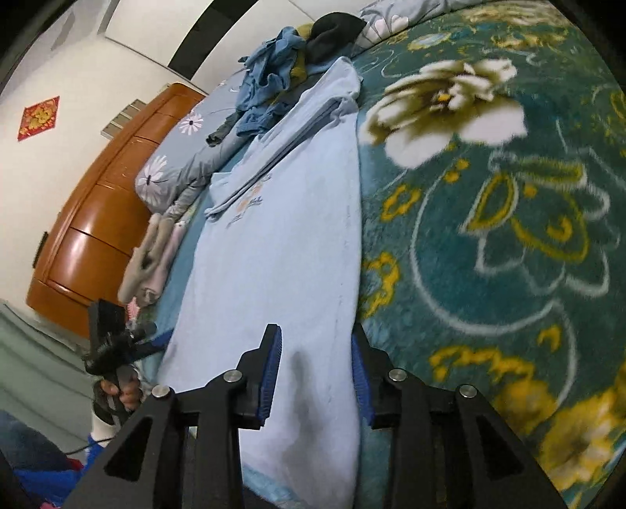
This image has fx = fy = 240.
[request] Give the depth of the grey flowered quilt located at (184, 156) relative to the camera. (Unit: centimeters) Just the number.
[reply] 80.2
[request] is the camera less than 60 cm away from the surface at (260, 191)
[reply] yes
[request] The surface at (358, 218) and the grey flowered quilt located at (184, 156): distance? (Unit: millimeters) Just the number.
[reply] 957
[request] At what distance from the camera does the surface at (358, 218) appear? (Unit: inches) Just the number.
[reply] 5.8
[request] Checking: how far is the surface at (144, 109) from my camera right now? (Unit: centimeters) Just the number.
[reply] 101.2
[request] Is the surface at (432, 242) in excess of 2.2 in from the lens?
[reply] yes
